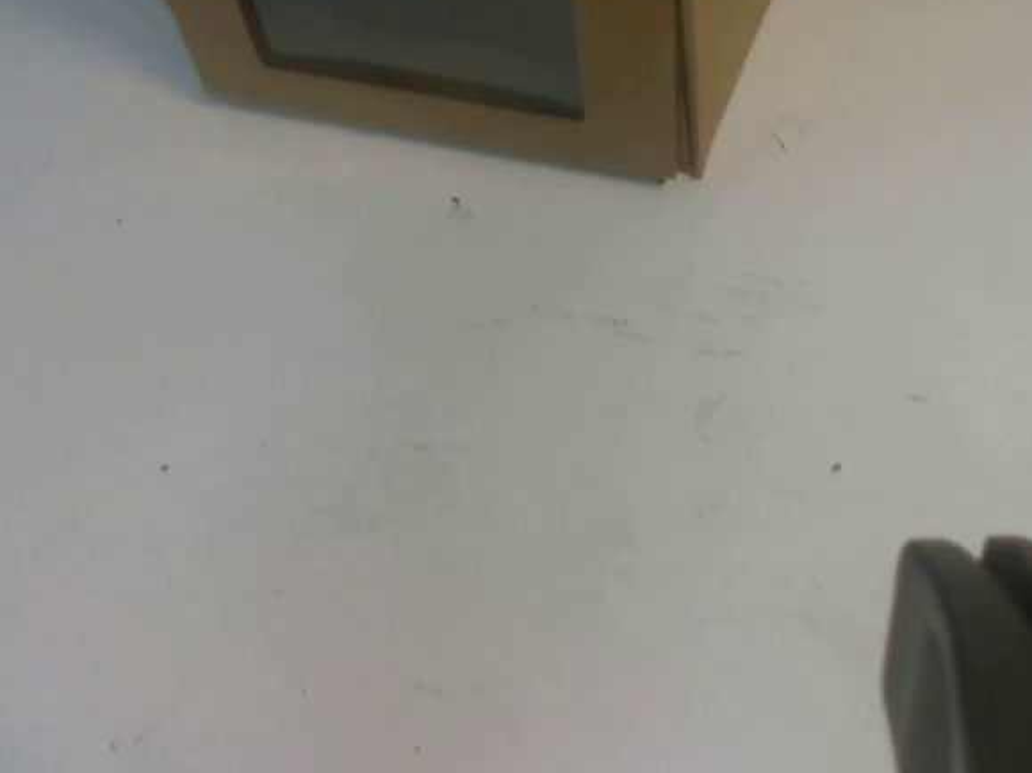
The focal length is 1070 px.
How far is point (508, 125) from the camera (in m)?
0.542
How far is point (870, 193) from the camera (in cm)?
51.7
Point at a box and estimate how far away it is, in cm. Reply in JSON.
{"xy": [599, 73], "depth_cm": 49.0}
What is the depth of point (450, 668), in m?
0.430
